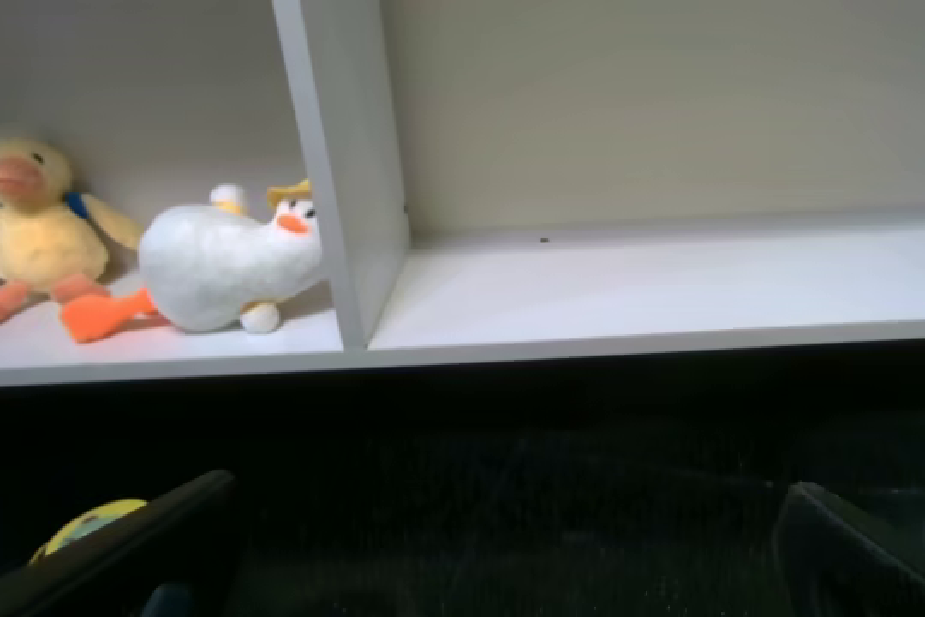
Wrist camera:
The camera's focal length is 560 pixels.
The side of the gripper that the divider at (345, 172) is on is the left.
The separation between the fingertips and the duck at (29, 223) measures 44.0 centimeters.
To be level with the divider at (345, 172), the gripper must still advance 21.7 centimeters.
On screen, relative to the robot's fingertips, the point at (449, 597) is lower.
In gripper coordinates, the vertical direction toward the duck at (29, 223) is down.
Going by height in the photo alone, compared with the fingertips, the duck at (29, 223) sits higher.
